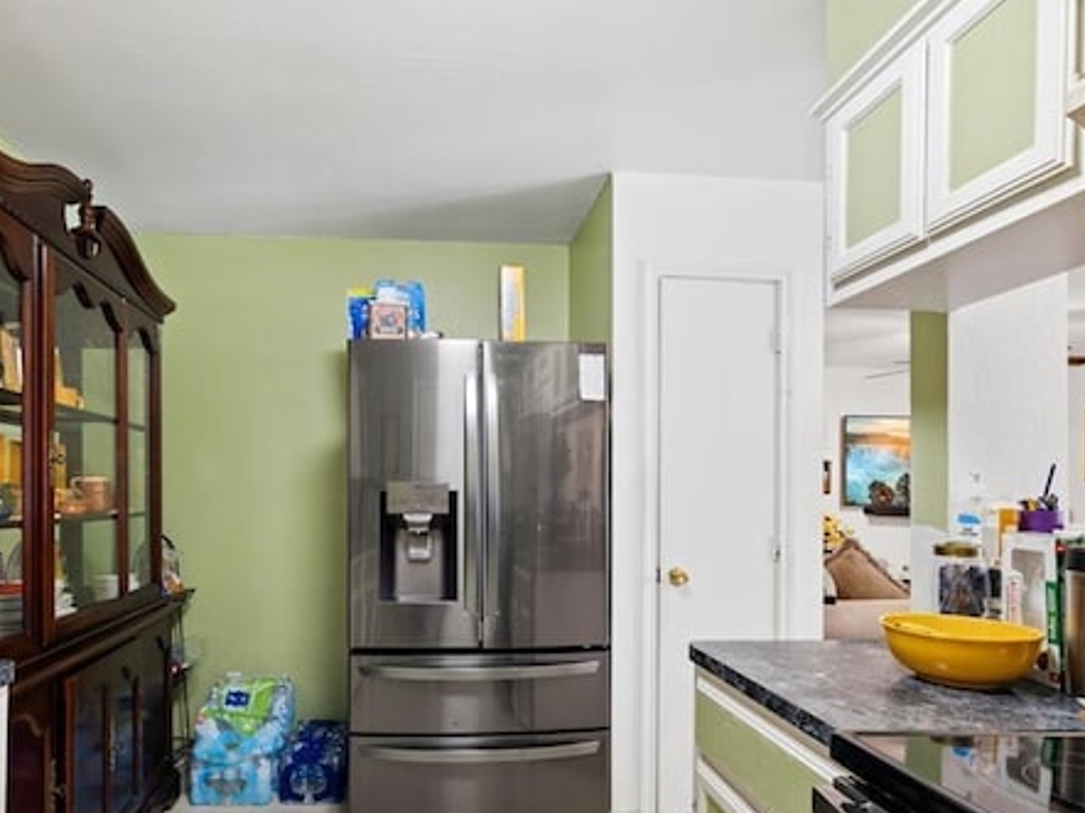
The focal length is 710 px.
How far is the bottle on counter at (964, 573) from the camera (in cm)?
153.4
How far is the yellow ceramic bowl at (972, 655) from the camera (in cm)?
123.4
